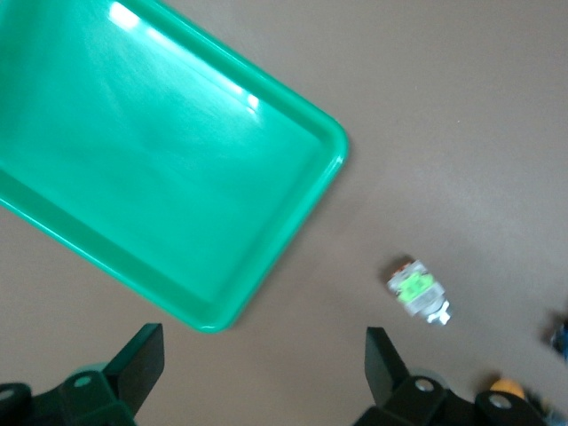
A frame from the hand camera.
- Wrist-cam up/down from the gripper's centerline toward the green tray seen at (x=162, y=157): up
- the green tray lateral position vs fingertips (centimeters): left by 11.4
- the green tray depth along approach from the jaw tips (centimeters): 18.8
